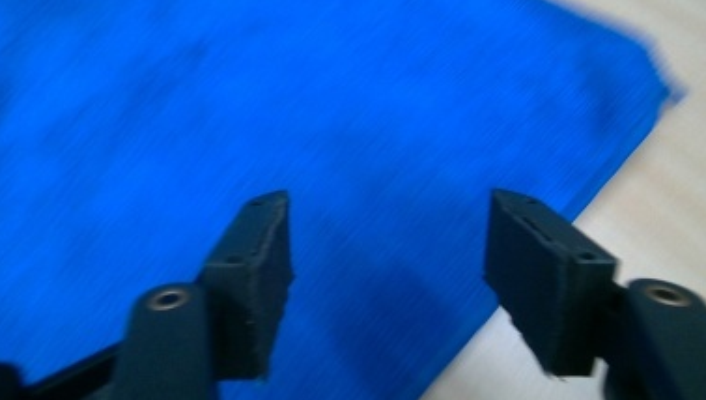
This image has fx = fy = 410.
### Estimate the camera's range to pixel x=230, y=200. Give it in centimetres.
It's roughly 14.3 cm from the lens.

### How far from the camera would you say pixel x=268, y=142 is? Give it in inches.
It's about 6.1 in away.

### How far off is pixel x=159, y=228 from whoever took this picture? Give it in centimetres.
13.8 cm.

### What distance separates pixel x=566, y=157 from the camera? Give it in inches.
Pixel x=566, y=157 sits about 6.2 in away.

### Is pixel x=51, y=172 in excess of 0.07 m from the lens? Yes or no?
yes

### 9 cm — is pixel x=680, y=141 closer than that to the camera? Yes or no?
no

